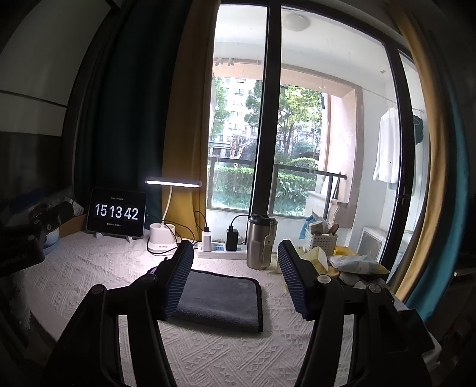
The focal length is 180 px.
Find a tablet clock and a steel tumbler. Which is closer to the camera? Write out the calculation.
Tablet clock: pixel (117, 213), depth ≈ 60.3 cm
Steel tumbler: pixel (262, 241), depth ≈ 51.7 cm
Depths: 51.7 < 60.3
Closer: steel tumbler
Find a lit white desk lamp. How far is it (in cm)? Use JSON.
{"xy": [162, 238], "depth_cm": 60.4}
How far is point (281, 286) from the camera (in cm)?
44.7
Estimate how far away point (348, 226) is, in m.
2.076
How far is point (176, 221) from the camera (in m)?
0.648
